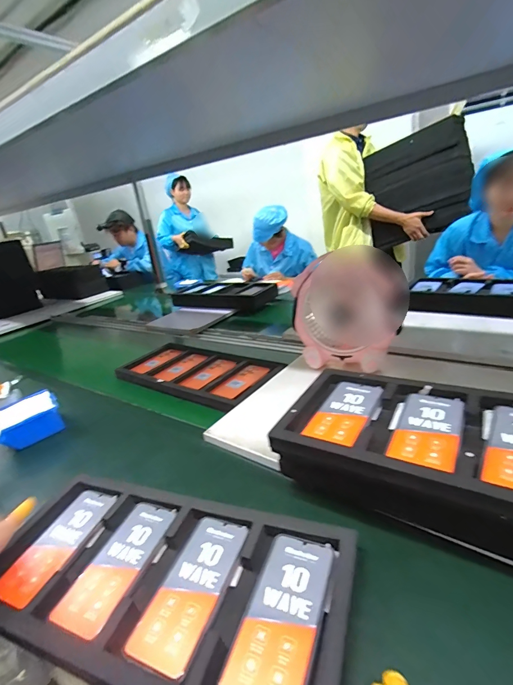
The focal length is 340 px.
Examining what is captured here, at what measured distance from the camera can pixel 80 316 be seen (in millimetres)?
1853

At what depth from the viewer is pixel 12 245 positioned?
2114mm

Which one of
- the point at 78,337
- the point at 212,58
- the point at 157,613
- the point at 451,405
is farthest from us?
the point at 78,337

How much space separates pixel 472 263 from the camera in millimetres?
1313

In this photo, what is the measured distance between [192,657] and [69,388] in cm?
81.7

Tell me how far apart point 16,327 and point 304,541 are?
1.91 meters

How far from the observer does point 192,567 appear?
0.43 m

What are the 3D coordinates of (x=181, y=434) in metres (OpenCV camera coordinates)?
(-0.156, 0.190, 0.714)

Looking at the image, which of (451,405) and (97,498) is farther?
(97,498)

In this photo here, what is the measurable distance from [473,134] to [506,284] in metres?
1.18

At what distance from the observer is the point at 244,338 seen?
118.2 centimetres

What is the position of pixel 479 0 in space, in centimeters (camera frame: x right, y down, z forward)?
(64.7, -99.0, 100.0)

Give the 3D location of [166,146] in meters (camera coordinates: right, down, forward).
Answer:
(-0.371, -0.804, 1.416)

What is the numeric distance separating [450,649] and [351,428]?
9.48 inches

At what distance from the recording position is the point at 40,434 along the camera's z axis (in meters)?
0.78

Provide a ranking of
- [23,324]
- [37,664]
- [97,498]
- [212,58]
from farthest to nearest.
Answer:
[23,324]
[212,58]
[37,664]
[97,498]

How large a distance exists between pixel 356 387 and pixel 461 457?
204 mm

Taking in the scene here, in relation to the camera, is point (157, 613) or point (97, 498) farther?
point (97, 498)

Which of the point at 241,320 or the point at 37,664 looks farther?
the point at 241,320

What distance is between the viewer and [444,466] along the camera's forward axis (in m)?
0.40

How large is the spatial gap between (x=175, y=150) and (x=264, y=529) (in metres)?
1.49

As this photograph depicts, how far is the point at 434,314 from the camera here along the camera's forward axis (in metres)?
1.09

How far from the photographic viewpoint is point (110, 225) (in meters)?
2.48
